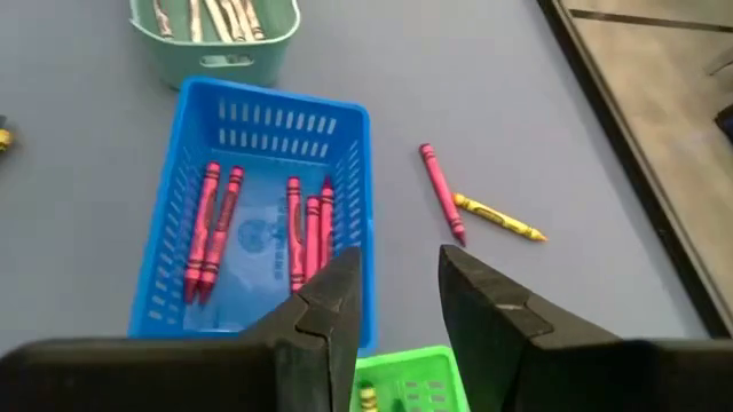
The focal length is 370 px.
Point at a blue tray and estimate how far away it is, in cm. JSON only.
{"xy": [182, 206], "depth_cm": 21.0}
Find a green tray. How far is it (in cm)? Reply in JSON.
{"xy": [408, 383], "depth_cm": 22.0}
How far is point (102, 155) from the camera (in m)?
0.236
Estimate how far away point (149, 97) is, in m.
0.261
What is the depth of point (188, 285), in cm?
21.4
